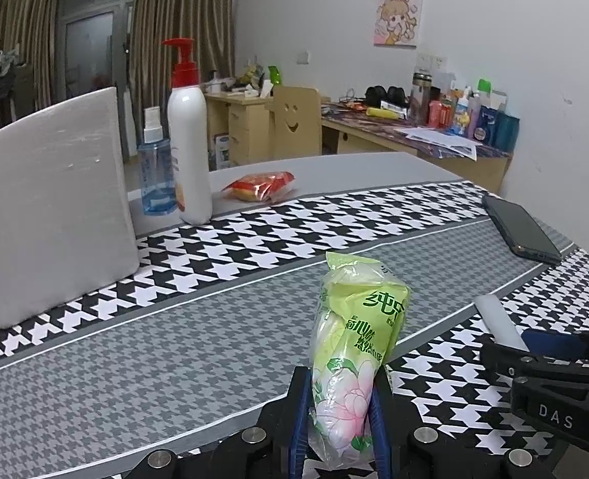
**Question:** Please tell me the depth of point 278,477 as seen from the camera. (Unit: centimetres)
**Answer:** 6.0

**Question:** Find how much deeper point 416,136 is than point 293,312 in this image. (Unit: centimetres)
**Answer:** 63.5

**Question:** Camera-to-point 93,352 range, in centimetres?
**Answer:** 18.0

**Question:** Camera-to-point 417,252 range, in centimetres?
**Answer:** 29.0

